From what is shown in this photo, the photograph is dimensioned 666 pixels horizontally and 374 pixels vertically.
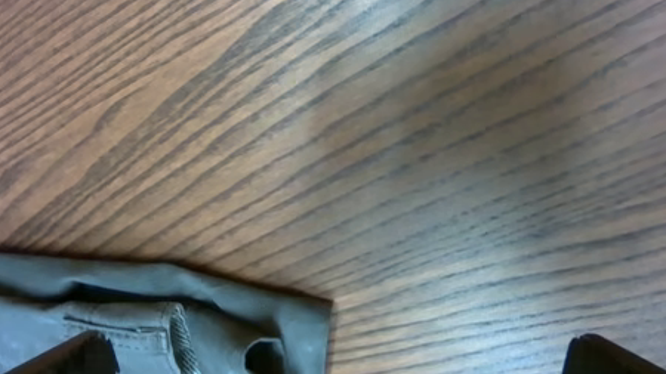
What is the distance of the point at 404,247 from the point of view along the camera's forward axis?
198mm

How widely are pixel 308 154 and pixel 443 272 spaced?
0.074m

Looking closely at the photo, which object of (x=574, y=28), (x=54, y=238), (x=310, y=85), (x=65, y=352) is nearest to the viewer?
(x=65, y=352)

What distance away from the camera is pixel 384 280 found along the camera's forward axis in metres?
0.206

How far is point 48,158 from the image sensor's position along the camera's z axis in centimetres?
22.8

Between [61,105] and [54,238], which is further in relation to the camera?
[54,238]

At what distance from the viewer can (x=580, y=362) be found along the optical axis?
0.089 metres

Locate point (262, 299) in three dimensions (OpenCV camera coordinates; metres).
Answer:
(-0.032, 0.052, 0.221)

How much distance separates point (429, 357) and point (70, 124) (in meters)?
0.193

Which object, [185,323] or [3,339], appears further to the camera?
[3,339]

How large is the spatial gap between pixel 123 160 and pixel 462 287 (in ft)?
0.521

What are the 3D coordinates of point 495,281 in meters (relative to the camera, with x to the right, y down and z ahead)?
(0.066, 0.038, 0.193)

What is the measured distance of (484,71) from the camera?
0.167 metres

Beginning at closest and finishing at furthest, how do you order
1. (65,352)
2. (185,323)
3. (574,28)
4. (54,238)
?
(65,352), (574,28), (185,323), (54,238)

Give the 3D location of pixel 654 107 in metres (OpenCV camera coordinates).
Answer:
(0.107, -0.027, 0.157)

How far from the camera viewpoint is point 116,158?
0.718 feet

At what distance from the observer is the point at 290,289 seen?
0.721 feet

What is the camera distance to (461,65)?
0.551 ft

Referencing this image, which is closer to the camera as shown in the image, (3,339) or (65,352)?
(65,352)

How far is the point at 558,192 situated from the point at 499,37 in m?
0.061

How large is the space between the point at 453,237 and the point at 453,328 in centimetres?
4.4

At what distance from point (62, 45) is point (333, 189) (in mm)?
132

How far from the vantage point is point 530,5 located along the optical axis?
156 mm
